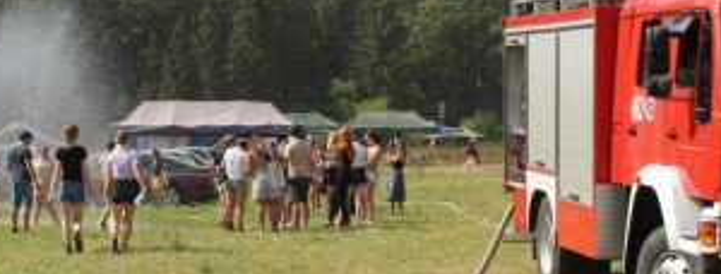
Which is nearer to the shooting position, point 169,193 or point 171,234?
point 171,234

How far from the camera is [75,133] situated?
796 inches

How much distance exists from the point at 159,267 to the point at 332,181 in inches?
356

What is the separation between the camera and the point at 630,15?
42.0 ft

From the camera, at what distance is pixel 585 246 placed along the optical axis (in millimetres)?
13504

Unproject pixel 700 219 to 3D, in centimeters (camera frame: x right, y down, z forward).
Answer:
(234, 57, 1080)

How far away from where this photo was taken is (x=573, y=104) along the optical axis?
45.0 ft

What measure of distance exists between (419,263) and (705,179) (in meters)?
7.98

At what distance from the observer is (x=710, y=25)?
11.1 meters

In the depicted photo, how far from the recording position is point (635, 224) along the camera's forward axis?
1243 centimetres

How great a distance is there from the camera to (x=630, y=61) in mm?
12709

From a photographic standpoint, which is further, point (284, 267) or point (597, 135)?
point (284, 267)

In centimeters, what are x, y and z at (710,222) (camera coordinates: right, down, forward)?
(238, 58, 1069)

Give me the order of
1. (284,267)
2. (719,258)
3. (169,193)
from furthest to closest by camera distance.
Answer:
(169,193) > (284,267) > (719,258)

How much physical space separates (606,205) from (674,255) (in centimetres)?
182

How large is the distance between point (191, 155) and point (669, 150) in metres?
28.7

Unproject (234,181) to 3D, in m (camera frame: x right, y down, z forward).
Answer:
(-2.07, 0.73, 25.46)

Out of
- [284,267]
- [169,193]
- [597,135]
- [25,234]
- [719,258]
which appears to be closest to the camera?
[719,258]

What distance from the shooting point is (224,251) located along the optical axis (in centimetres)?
2047

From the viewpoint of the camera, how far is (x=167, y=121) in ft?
226

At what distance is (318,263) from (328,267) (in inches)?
24.9

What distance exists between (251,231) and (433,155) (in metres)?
54.4

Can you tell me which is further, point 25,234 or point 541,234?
point 25,234
